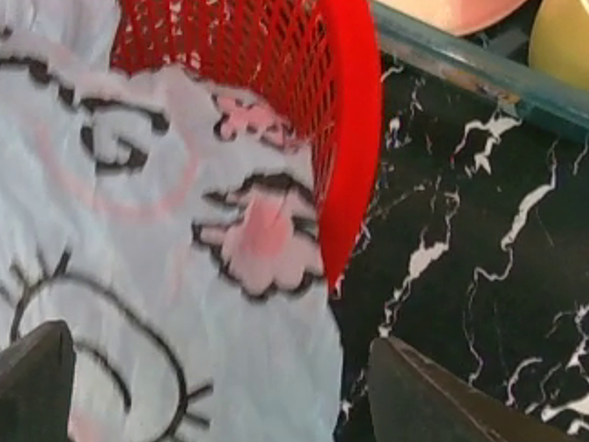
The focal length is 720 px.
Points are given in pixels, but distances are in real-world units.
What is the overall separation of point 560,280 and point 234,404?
12.24 inches

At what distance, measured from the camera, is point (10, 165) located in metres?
0.176

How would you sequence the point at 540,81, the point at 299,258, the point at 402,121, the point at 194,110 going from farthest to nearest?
1. the point at 402,121
2. the point at 540,81
3. the point at 194,110
4. the point at 299,258

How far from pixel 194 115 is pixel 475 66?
196 mm

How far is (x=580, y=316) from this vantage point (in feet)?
1.401

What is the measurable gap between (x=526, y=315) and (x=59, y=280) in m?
0.323

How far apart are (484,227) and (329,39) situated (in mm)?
236

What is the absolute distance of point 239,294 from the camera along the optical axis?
0.181 metres

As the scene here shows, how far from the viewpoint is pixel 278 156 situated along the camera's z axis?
213mm

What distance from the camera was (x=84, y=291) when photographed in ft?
0.556

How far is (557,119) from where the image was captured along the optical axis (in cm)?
42.9

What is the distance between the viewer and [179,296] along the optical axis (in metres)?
0.175

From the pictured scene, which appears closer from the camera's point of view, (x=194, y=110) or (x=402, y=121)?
(x=194, y=110)

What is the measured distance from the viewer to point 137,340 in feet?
0.556

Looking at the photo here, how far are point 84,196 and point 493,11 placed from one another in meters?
0.344

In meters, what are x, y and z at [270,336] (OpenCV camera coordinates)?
(-0.006, 0.029, 0.180)

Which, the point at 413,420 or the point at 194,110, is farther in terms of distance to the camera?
the point at 194,110

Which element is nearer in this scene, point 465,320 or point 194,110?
point 194,110

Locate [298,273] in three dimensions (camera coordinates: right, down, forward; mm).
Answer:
(1, 14, 190)

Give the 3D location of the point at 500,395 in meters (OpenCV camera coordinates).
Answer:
(0.116, 0.099, 0.415)

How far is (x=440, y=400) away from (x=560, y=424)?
34.5 centimetres

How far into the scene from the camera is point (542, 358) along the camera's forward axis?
420 mm

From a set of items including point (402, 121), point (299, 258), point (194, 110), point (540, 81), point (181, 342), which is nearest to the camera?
point (181, 342)
